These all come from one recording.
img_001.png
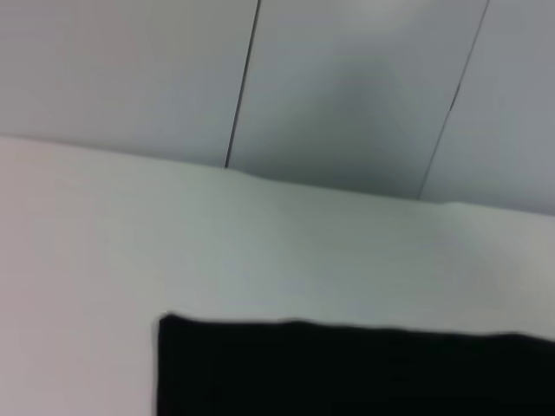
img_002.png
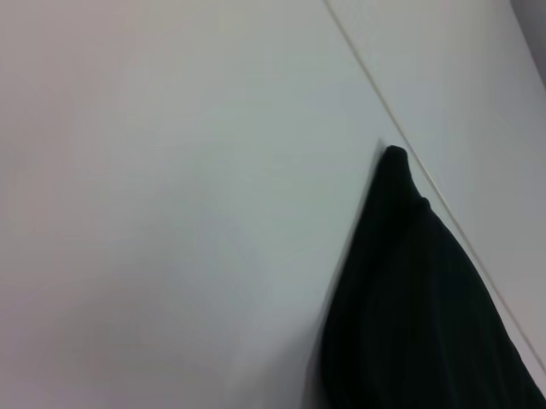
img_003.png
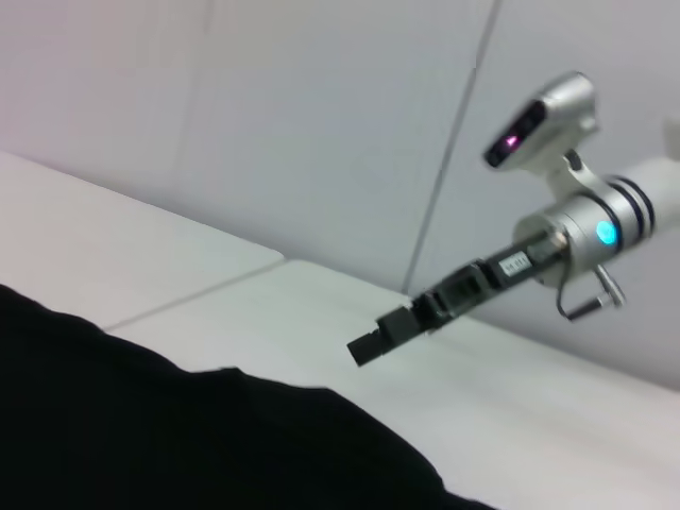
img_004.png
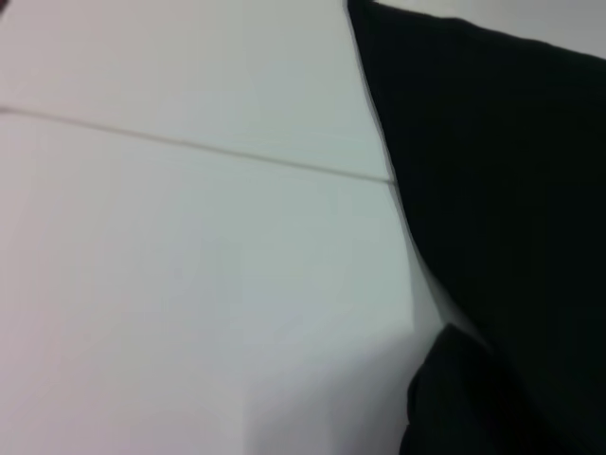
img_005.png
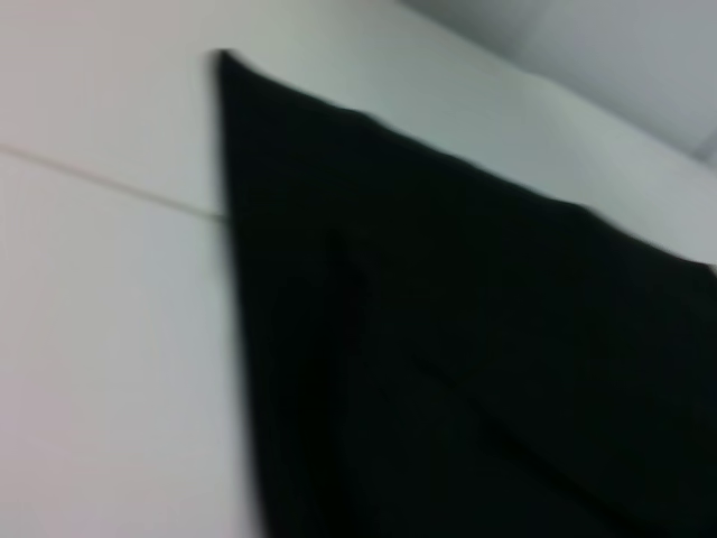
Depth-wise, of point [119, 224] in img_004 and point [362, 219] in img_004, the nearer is point [119, 224] in img_004.
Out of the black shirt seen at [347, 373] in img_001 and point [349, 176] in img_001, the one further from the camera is point [349, 176] in img_001.
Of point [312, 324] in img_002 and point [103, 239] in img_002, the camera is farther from point [312, 324] in img_002.
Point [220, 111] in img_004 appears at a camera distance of 14.4 in.
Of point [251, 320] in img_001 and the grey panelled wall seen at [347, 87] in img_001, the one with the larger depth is the grey panelled wall seen at [347, 87] in img_001.
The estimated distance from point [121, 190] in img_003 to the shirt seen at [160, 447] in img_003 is 26.8 in.
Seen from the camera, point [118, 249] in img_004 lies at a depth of 10.4 in.
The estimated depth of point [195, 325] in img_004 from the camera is 9.7 in.
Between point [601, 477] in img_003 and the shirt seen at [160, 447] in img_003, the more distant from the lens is point [601, 477] in img_003.
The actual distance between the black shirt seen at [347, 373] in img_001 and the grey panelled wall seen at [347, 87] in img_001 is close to 21.6 in.
